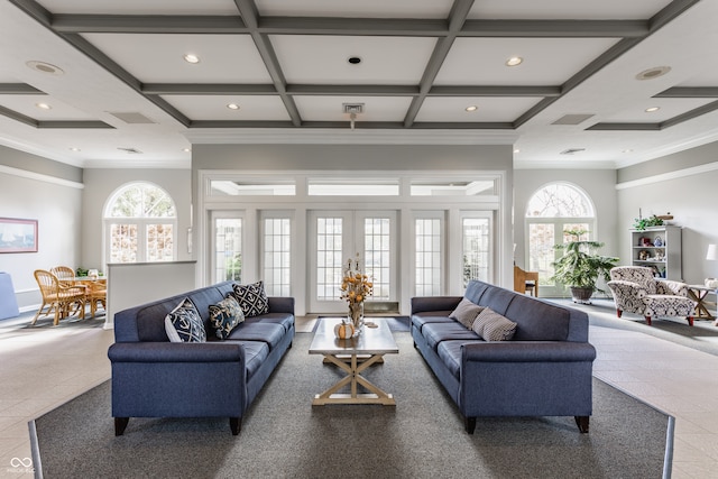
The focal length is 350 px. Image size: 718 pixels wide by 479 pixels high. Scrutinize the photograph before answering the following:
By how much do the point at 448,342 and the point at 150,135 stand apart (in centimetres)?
583

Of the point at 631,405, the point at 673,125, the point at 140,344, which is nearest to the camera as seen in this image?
the point at 140,344

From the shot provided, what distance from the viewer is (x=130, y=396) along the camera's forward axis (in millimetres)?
2363

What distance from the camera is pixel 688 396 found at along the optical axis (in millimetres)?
2998

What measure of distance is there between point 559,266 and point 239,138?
23.6 feet

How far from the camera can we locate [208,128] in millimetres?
5480

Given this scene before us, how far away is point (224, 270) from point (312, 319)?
1755mm

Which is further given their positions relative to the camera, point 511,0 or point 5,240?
point 5,240

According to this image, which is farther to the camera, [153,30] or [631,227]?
[631,227]

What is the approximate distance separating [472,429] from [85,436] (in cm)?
266

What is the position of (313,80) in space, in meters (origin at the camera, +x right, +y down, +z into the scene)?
(-0.54, -1.90, 4.12)

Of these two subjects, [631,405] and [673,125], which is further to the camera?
[673,125]

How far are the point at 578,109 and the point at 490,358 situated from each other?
4.13m

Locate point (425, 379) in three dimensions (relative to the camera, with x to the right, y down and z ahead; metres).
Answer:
(0.64, 1.34, 3.31)

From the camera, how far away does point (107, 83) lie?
396 centimetres

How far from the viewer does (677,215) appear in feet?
21.9

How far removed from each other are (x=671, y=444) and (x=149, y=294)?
639 centimetres

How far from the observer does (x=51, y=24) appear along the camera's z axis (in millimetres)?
2895

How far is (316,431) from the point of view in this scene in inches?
95.7

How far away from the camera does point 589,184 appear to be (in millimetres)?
8039

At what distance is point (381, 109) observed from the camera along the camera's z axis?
4961 millimetres

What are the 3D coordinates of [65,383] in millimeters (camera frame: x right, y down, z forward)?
(-2797, 1369, 3299)

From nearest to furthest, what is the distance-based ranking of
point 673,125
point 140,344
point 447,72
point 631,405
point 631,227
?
1. point 140,344
2. point 631,405
3. point 447,72
4. point 673,125
5. point 631,227
